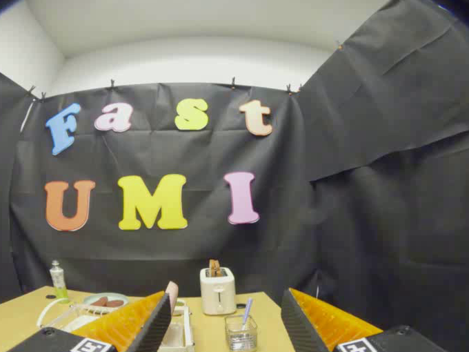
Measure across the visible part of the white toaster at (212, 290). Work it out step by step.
Real size ≈ 12.5 cm
Edges: (200, 292), (235, 289)
Apparent size = √((235 − 200)² + (292 − 289)²) = 35 px
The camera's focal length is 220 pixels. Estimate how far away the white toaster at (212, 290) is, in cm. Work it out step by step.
Depth = focal length × real size / apparent size = 220 × 12.5 / 35 = 78.6 cm
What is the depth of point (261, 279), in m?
1.138
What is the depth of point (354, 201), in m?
0.892
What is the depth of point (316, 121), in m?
1.144
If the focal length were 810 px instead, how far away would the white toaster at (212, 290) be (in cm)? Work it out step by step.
Depth = focal length × real size / apparent size = 810 × 12.5 / 35 = 289.3 cm
